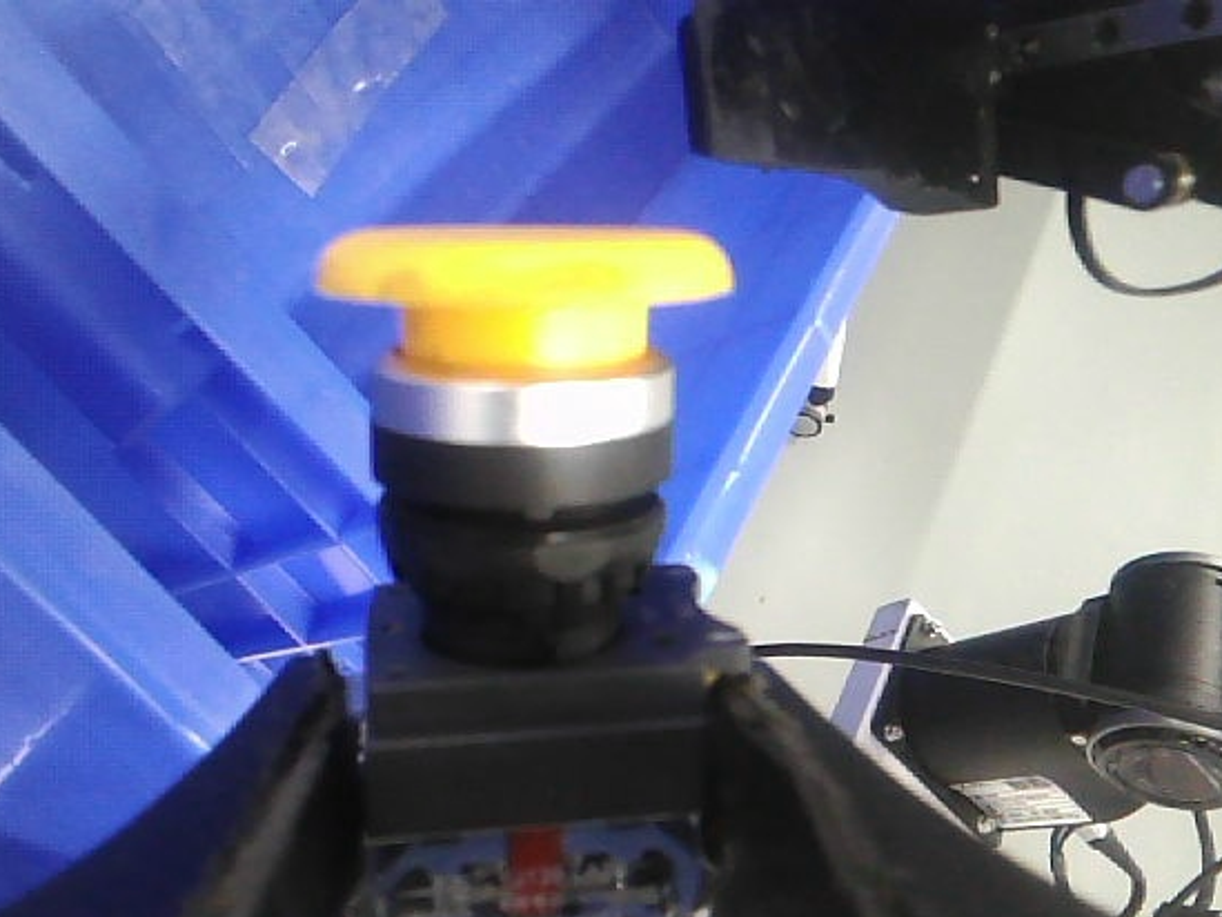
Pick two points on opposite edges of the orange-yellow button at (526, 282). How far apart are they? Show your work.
Actual size ≈ 1.4 cm
Edges: (526, 228), (526, 379)
Apparent size = 379 - 228 = 151 px
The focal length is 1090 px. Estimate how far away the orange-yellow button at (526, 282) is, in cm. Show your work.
Depth = focal length * actual size / apparent size = 1090 * 1.4 / 151 = 10.1 cm
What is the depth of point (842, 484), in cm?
176.5
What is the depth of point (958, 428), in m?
1.988
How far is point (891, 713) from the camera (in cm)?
54.3
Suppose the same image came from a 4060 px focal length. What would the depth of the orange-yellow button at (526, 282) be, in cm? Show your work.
Depth = focal length * actual size / apparent size = 4060 * 1.4 / 151 = 37.6 cm
